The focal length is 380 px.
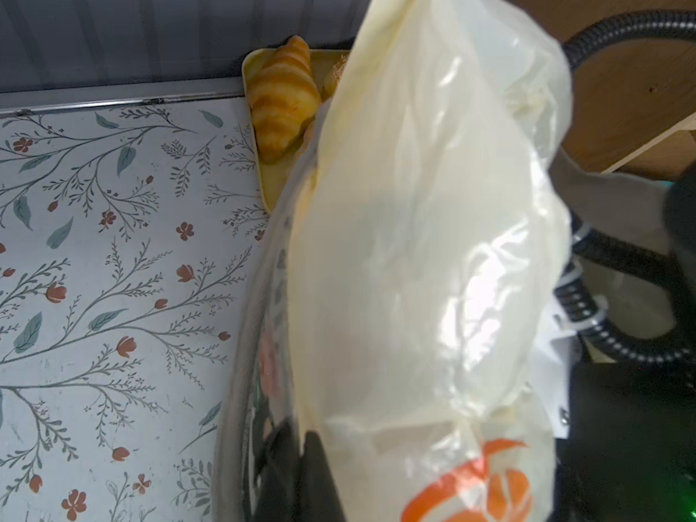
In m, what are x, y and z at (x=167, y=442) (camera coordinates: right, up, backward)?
(-0.143, -0.132, -0.293)

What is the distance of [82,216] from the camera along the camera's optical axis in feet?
1.057

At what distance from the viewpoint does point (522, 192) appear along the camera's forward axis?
83 millimetres

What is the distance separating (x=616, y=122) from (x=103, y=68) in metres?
0.509

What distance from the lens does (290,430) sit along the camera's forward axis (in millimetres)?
94

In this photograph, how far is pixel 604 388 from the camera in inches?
6.70

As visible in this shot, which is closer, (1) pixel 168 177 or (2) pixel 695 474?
(2) pixel 695 474

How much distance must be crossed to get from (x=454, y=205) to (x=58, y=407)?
33.2cm

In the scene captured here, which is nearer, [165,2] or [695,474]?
[695,474]

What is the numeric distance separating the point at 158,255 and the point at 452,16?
1.068 ft

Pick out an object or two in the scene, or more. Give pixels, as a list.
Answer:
- cream plastic bag [430,248]

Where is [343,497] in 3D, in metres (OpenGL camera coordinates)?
(-0.002, -0.050, -0.093)

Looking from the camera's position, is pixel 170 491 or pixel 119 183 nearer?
pixel 170 491

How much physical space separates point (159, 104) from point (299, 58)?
0.162 metres

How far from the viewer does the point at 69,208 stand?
321mm

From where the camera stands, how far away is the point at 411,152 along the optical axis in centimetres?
8.0

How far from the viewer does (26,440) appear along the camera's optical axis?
26.2 centimetres

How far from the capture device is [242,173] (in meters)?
0.389
